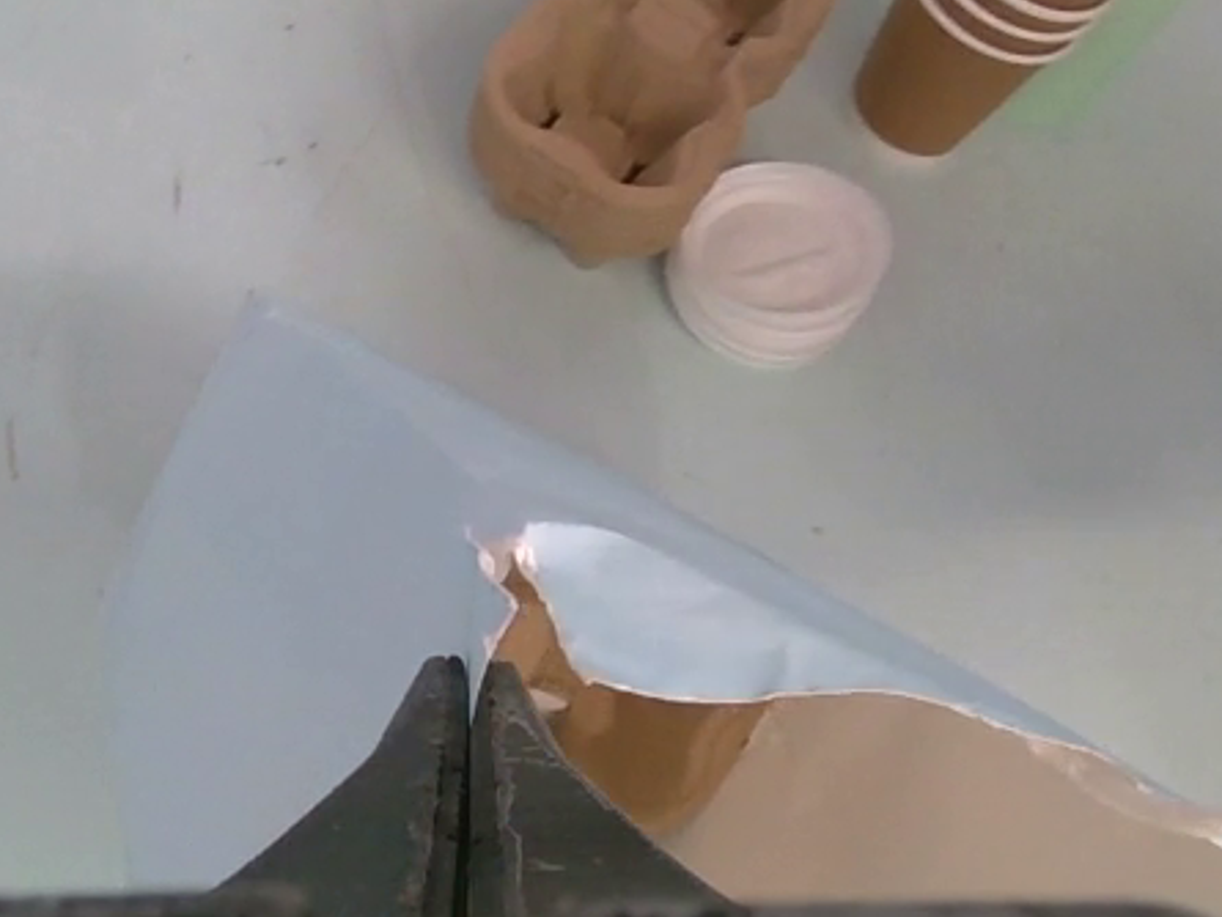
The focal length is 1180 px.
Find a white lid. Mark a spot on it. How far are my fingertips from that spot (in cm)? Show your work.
Where the fingertips would meet: pixel (471, 683), depth ~ 14.9 cm
White lid: pixel (781, 256), depth ~ 53.7 cm
Forward = object depth - fingertip depth = 53.7 - 14.9 = 38.8 cm
Right of the fingertips ~ 13.7 cm
Down from the fingertips ~ -14.8 cm
Total distance = sqrt(forward**2 + right**2 + down**2) = sqrt(38.8**2 + 13.7**2 + (-14.8)**2) = 43.7 cm
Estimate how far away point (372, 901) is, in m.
0.075
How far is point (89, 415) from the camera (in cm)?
47.1
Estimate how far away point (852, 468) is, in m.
0.540
